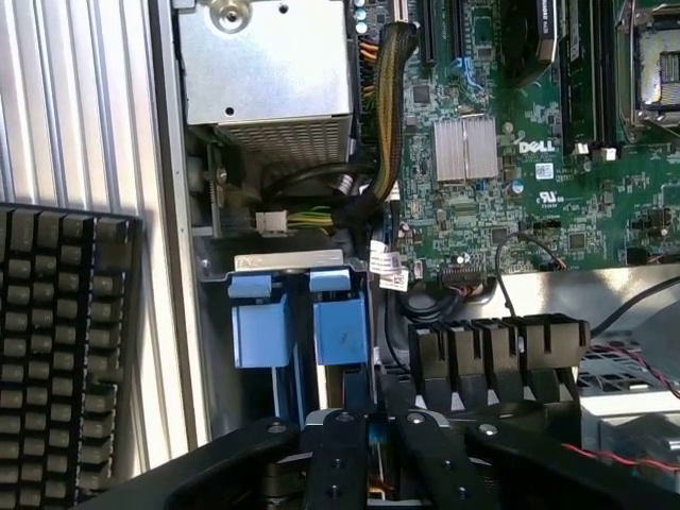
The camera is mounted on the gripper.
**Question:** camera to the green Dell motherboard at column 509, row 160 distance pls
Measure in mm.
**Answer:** The green Dell motherboard at column 509, row 160 is at a depth of 306 mm.

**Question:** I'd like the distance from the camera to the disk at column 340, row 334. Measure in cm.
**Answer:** Measured from the camera, the disk at column 340, row 334 is 17 cm away.

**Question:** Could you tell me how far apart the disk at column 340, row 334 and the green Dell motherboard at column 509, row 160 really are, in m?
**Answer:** The real-world distance between the disk at column 340, row 334 and the green Dell motherboard at column 509, row 160 is approximately 0.21 m.

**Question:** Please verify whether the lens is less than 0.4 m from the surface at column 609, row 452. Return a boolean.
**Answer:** True

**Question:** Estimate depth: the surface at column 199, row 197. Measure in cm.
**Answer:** The estimated depth of the surface at column 199, row 197 from the camera is 17 cm.

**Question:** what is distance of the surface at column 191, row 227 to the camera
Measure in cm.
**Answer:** The camera is separated from the surface at column 191, row 227 by 16 cm.

